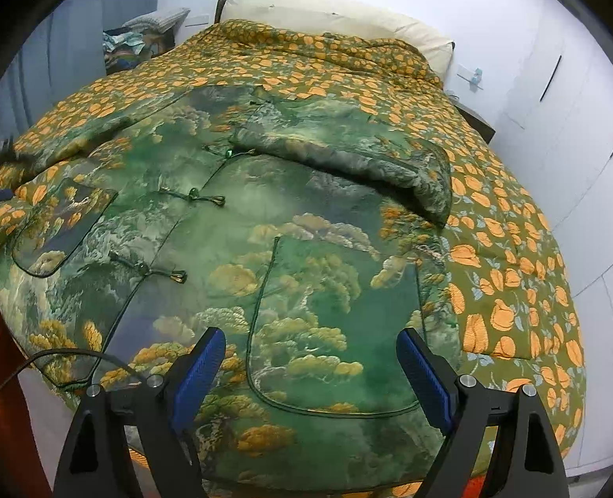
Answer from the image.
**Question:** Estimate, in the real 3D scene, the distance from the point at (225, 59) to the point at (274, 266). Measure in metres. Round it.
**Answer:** 1.01

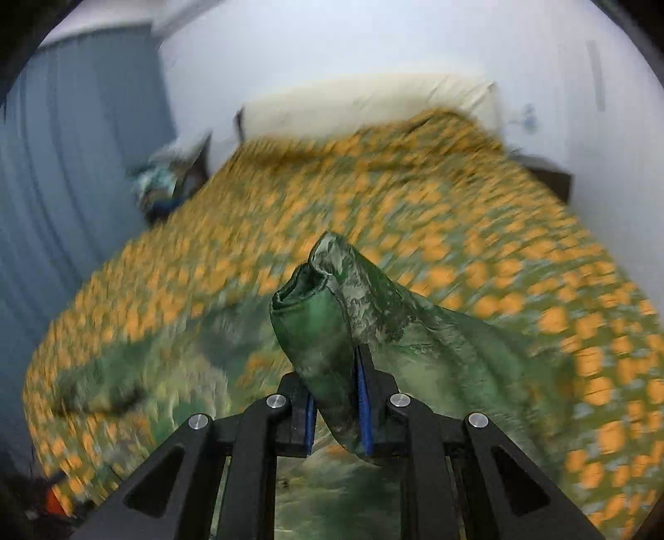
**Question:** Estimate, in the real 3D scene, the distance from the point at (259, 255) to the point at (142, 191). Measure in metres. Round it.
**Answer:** 1.57

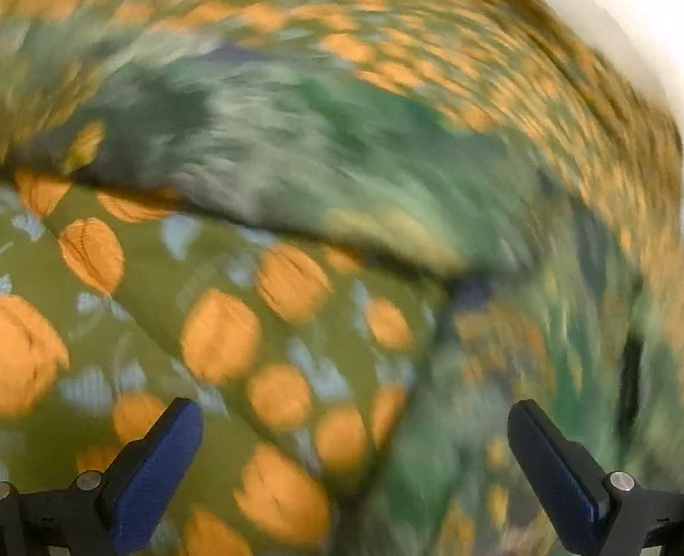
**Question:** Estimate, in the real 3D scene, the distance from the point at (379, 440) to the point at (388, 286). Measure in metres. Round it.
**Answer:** 0.08

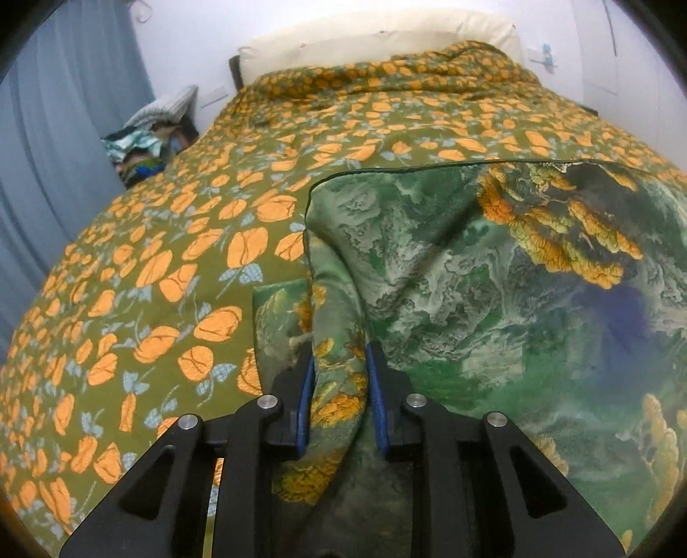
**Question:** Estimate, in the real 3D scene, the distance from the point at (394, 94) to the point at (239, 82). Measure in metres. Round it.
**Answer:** 1.15

